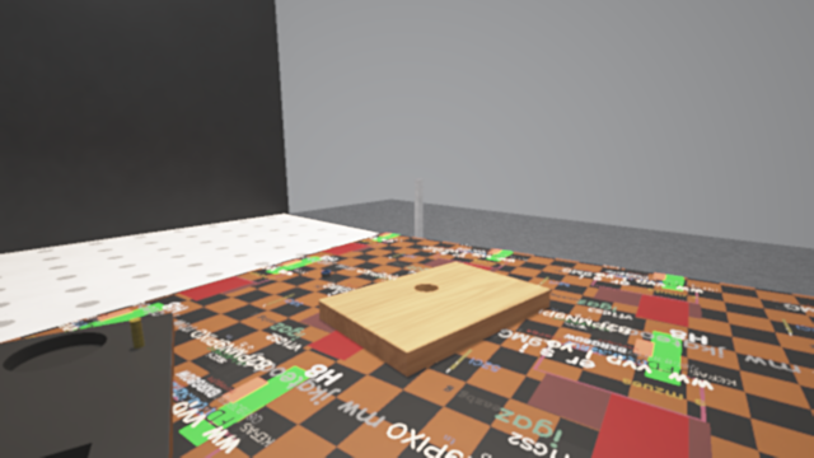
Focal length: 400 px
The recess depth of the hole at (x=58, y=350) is 9 millimeters.
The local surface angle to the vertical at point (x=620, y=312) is 90 deg.
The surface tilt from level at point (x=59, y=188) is 90 deg.
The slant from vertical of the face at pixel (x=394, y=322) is 90 deg.
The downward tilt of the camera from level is 12 deg.
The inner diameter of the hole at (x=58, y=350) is 48 millimeters.
